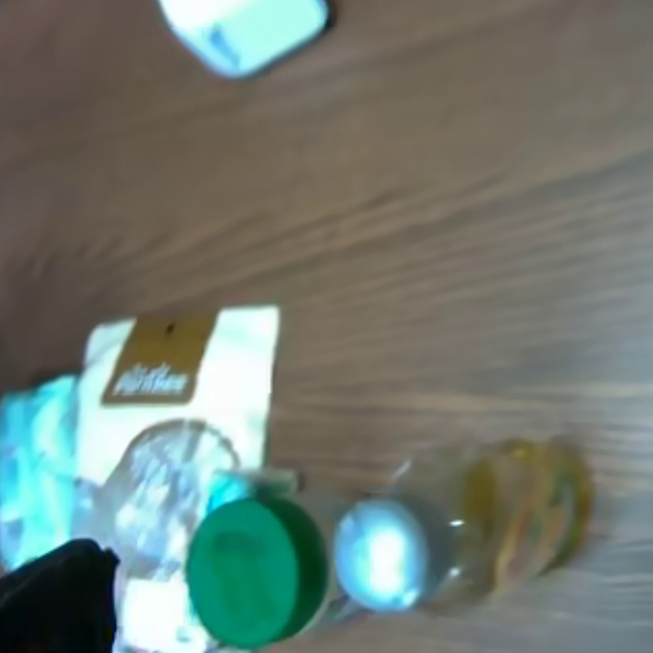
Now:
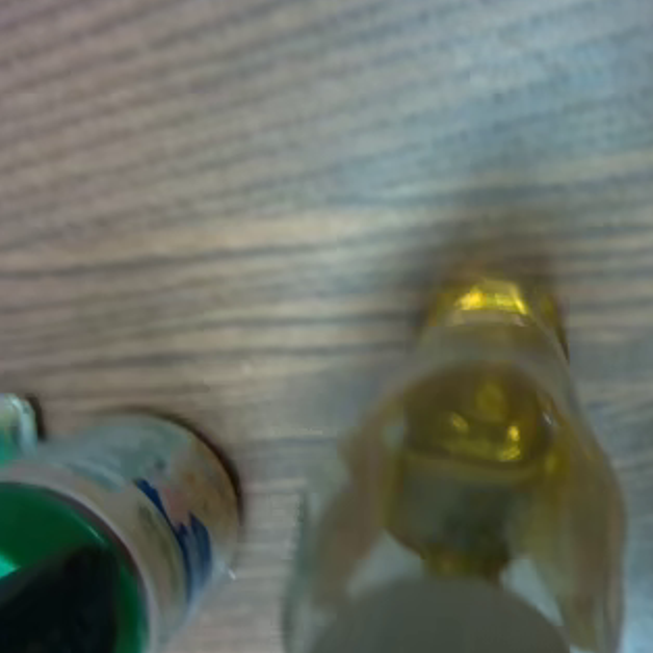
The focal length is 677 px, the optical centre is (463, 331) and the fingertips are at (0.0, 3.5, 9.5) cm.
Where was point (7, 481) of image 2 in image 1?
[283, 499]
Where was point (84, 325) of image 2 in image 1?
[335, 438]
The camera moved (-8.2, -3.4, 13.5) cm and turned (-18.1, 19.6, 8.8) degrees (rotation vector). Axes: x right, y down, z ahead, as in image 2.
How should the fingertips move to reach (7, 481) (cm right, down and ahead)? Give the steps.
Match in image 1: (283, 499)
Lens distortion: small
Corrected for the turn = (283, 499) rotated by (18.1, -19.6, -8.8) degrees = (27, 338)
Shift in y = 338 − 481 = -143 px
Pixels from centre = 338 − 331 = 7 px
Depth = (focal length × move down − pixels from centre × move ahead) / shift = (677 × (-3.4) − 7 × 13.5) / (-143) = (-2301.8 − 94.5) / (-143) = -2396.3 / (-143) = 16.8 cm
Right of the camera ≈ -11.5 cm
Down from the camera ≈ 3.7 cm
Offset = (right, down, depth) − fingertips = (-11.5, 3.7, 16.8) − (0.0, 3.5, 9.5) = (-11.5, 0.2, 7.3) cm
Between the fingers? no
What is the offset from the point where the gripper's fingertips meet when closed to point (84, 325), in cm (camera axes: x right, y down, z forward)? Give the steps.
Match in image 1: (335, 438)
Lens distortion: small
Corrected for the turn = (335, 438) rotated by (18.1, -19.6, -8.8) degrees = (72, 261)
Shift in y = 261 − 325 = -64 px
Pixels from centre = 261 − 331 = -70 px
Depth = (focal length × move down − pixels from centre × move ahead) / shift = (677 × (-3.4) − (-70) × 13.5) / (-64) = (-2301.8 − (-945)) / (-64) = -1356.8 / (-64) = 21.2 cm
Right of the camera = (x − centre x) × depth / focal length = (84 − 463) × 21.2 / 677 = -11.9 cm
Down from the camera = (y − centre y) × depth / focal length = (325 − 331) × 21.2 / 677 = -0.2 cm
Offset = (right, down, depth) − fingertips = (-11.9, -0.2, 21.2) − (0.0, 3.5, 9.5) = (-11.9, -3.7, 11.7) cm
Between the fingers? no
